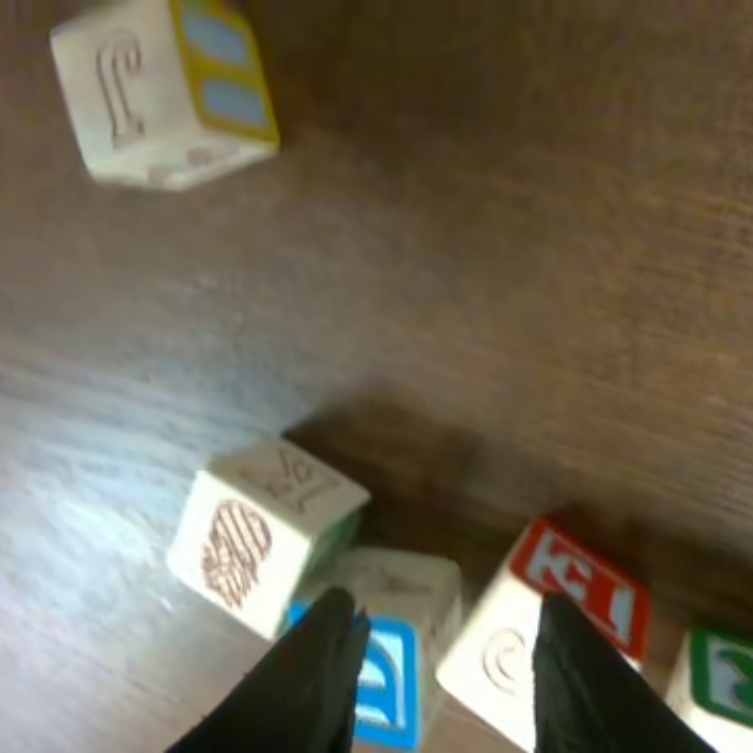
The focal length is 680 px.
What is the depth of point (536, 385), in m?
0.151
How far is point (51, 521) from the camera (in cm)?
20.7
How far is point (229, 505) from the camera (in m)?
0.146
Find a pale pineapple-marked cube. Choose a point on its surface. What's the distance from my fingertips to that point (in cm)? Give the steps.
Where the fingertips would meet: at (440, 623), depth ≈ 9.5 cm
Pale pineapple-marked cube: at (268, 523), depth ≈ 14.4 cm
Ahead = object depth - fingertip depth = 14.4 - 9.5 = 4.9 cm
Right of the fingertips ≈ -3.6 cm
Down from the fingertips ≈ -0.3 cm
Distance = √(ahead² + right² + down²) = √(4.9² + (-3.6)² + (-0.3)²) = 6.1 cm
